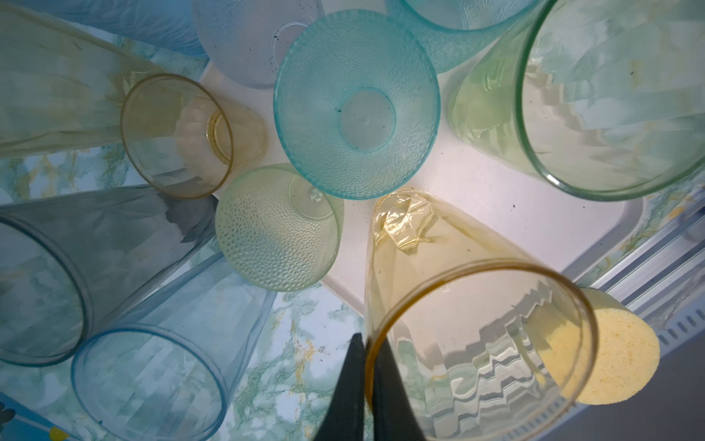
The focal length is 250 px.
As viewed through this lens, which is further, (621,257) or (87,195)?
(621,257)

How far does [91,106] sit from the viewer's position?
14.9cm

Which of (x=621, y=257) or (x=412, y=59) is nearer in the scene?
(x=412, y=59)

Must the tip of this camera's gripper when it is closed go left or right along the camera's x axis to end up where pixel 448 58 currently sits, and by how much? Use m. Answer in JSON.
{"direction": "right", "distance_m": 0.037}

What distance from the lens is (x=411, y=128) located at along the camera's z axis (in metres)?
0.118

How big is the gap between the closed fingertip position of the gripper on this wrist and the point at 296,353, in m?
0.253

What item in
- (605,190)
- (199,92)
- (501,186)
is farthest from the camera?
(501,186)

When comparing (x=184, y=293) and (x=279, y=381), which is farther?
(x=279, y=381)

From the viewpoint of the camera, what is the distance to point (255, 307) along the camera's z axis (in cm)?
18.5

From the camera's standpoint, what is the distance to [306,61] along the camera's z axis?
0.112m

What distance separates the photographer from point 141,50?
8.62 inches

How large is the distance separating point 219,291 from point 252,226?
57mm

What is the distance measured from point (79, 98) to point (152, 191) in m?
0.065

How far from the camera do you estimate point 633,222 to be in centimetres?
23.3

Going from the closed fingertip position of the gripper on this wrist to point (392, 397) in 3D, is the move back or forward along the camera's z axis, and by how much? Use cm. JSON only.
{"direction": "back", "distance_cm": 3.0}

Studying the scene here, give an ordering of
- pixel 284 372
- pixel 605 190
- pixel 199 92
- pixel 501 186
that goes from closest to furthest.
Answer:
pixel 605 190
pixel 199 92
pixel 501 186
pixel 284 372

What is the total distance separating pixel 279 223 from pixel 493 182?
0.642 ft

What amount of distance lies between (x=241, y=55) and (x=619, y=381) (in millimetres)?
419

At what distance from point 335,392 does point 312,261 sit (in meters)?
0.094

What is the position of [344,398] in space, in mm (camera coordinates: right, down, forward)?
(-6, 47, 64)

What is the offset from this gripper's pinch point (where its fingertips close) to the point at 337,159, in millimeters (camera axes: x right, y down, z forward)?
(-14, -72, 28)

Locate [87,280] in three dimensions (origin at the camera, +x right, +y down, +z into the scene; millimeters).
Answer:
(-142, 36, 124)

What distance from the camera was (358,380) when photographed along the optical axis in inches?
2.74

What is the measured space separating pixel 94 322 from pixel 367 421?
0.151 m

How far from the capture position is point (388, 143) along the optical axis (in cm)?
12.1

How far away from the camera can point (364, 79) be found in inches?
4.47

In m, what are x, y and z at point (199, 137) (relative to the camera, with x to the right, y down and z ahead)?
(-0.148, -0.055, 0.216)
